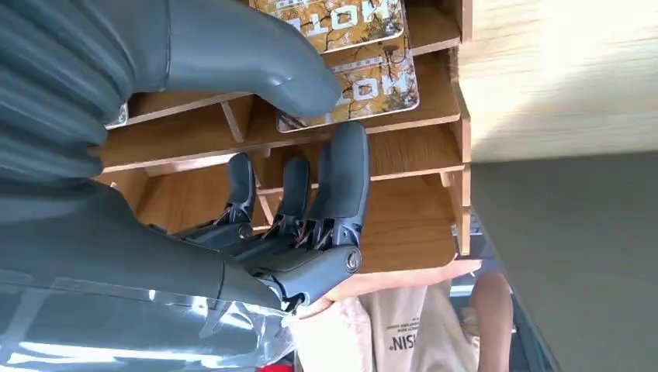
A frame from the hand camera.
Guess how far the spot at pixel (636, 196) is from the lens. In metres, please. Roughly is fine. 0.27 m
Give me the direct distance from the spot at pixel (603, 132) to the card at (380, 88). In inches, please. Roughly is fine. 12 in
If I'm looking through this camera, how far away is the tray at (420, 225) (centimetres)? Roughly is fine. 20 cm
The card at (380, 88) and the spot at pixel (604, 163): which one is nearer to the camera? the card at (380, 88)
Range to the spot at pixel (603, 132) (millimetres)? 313 mm
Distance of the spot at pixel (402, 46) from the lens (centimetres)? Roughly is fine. 13 cm
